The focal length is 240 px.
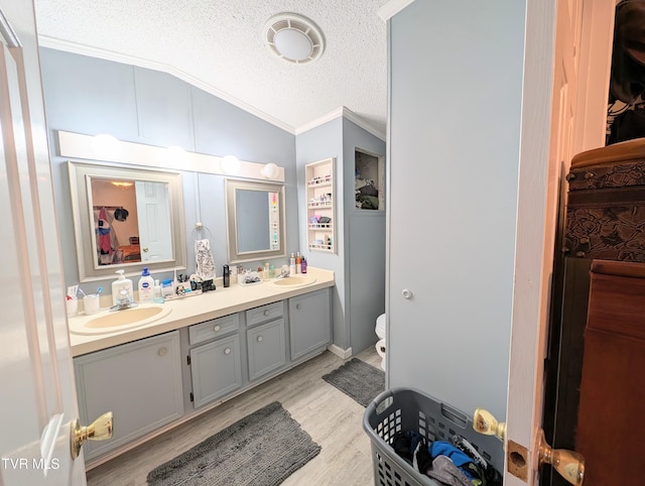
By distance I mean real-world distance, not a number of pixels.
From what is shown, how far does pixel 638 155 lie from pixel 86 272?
245cm

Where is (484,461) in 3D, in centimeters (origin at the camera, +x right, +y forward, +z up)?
(66, 99, -89)

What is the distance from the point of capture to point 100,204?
1.65 meters

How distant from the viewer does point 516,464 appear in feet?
1.14

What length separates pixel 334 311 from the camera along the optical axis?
2.50 metres

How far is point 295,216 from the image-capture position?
8.90ft

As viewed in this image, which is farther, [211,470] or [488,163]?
[211,470]

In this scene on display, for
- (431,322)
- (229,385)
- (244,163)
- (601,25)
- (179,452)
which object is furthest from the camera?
(244,163)

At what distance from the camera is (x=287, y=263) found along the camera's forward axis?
2701mm

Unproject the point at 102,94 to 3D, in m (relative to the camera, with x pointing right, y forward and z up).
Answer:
(-1.46, 1.61, 0.99)

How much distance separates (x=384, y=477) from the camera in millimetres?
982

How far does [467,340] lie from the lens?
109 cm

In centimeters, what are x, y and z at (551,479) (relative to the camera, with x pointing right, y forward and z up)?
(48, 50, -49)

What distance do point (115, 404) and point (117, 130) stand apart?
1727 millimetres

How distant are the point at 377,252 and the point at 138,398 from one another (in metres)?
2.23

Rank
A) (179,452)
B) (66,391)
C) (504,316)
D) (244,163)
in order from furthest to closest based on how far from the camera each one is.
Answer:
(244,163)
(179,452)
(504,316)
(66,391)

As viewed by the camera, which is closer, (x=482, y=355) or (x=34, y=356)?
(x=34, y=356)

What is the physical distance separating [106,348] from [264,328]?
0.98m

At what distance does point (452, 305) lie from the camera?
1.12 metres

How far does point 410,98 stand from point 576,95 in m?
0.67

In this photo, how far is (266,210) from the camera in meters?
2.50

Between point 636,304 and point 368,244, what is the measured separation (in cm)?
220

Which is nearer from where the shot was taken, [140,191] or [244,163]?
[140,191]
